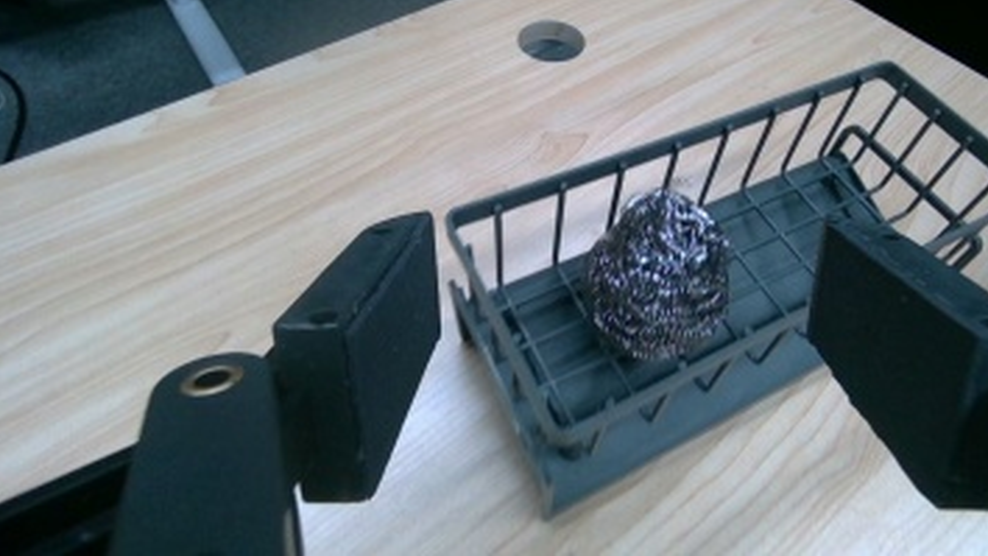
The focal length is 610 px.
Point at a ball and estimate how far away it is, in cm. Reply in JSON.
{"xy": [660, 272], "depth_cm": 21.1}
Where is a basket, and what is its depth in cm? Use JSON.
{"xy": [757, 113], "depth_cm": 26.5}
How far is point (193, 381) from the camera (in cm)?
6.4
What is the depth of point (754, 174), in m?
0.38
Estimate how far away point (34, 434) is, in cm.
25.6
